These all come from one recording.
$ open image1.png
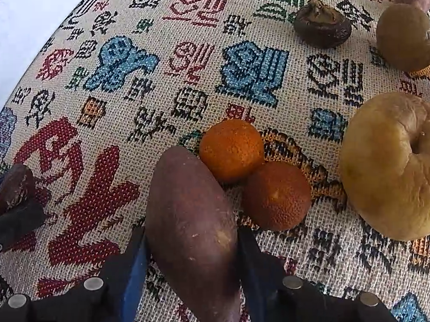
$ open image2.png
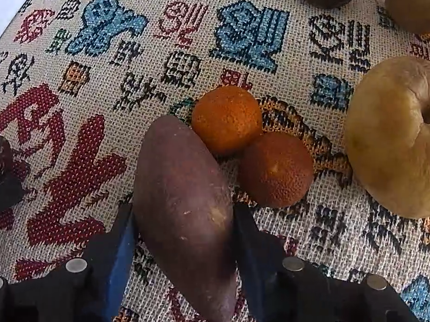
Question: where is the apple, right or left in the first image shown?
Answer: right

